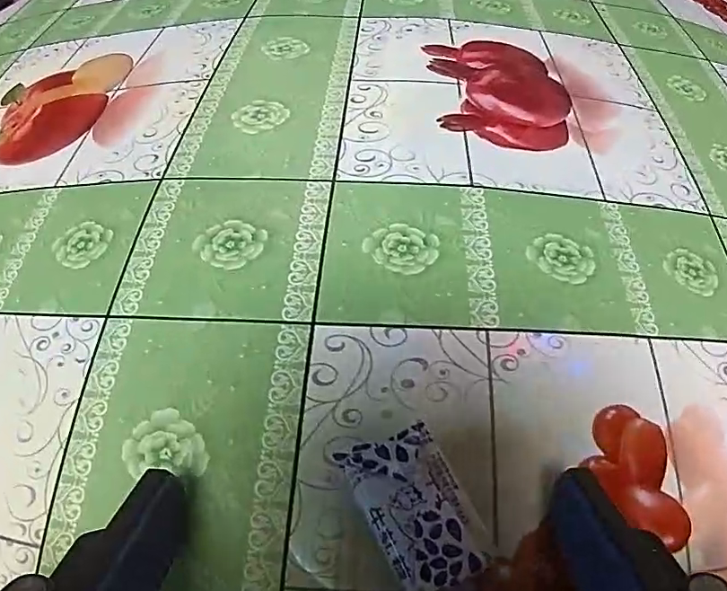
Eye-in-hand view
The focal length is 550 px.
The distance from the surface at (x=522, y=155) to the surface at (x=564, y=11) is 16.0 cm.
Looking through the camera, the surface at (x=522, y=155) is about 19.3 cm away.
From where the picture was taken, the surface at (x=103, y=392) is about 13.4 cm away.
